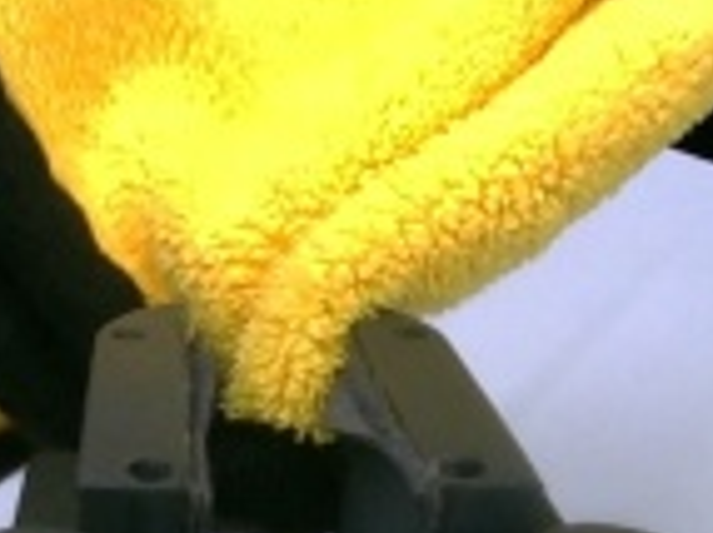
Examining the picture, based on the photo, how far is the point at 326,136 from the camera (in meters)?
0.137

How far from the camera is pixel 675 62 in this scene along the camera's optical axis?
0.458ft

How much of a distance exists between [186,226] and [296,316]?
0.016 meters

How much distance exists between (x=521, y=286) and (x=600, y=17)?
363 mm

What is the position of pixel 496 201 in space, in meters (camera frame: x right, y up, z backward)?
(0.015, 0.007, -0.124)

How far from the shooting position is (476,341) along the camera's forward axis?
47.6 centimetres

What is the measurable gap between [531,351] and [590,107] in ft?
1.121

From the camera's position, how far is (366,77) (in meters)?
0.145

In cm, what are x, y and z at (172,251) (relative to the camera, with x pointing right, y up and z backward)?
(-1.8, 0.1, -10.6)

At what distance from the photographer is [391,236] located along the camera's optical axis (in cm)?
10.5

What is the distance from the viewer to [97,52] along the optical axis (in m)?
0.143

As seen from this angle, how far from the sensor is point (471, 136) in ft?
0.444

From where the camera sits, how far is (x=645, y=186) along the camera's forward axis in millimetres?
568

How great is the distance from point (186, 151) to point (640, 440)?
32.7 cm

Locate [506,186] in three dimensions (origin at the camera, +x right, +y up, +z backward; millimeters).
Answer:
(16, 9, -128)

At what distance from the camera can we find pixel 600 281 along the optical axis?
0.509m

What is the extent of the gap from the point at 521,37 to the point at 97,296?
6.7cm
